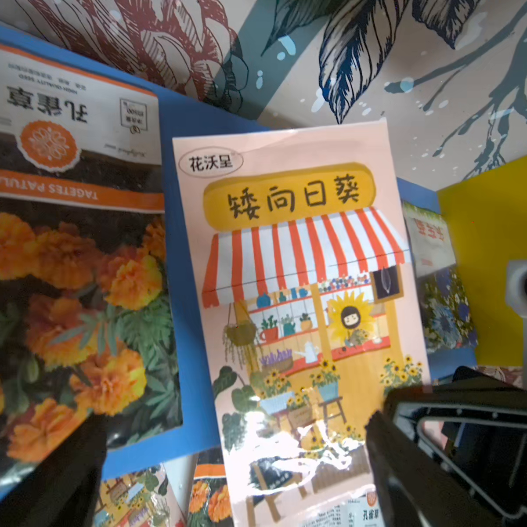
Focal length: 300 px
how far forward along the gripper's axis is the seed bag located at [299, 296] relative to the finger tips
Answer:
Around 5.6 cm forward.
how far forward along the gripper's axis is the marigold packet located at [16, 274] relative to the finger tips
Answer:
Around 4.4 cm forward.
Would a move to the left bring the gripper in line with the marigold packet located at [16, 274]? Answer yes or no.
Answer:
yes
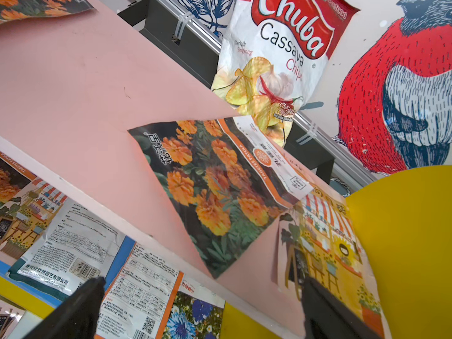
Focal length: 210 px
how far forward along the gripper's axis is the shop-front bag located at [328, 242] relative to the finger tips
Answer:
Around 8.7 cm forward.
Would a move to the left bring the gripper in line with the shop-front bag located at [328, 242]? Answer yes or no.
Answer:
no
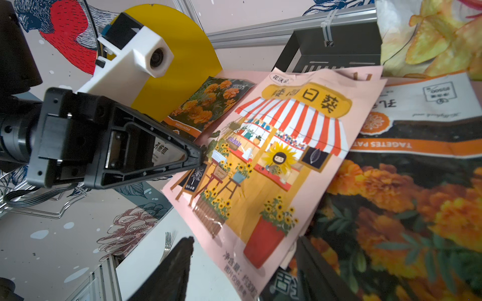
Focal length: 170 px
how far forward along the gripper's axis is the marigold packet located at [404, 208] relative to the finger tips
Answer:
Around 0.8 cm forward.
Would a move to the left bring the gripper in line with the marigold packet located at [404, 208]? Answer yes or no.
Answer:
no
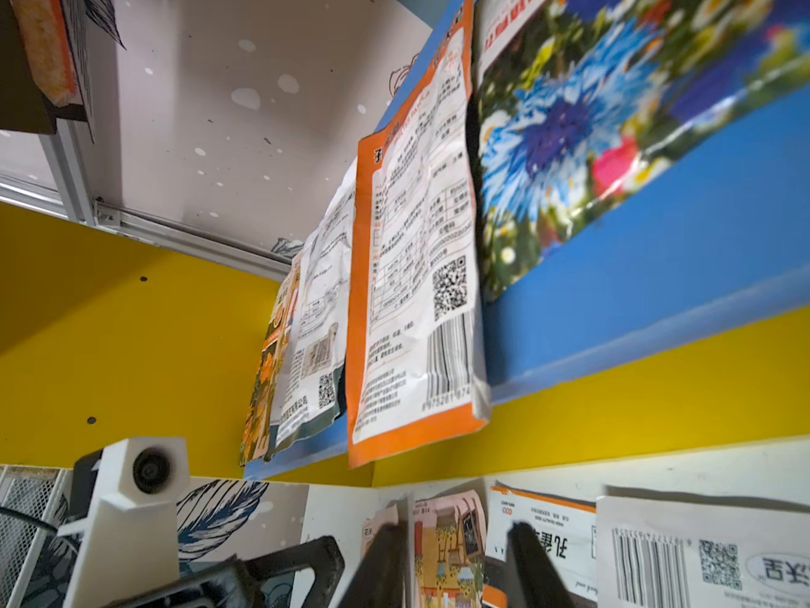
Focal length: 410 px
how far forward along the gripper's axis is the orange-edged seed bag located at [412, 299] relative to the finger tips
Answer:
Around 6.9 cm forward.
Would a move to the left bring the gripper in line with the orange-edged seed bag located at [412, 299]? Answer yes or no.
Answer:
yes
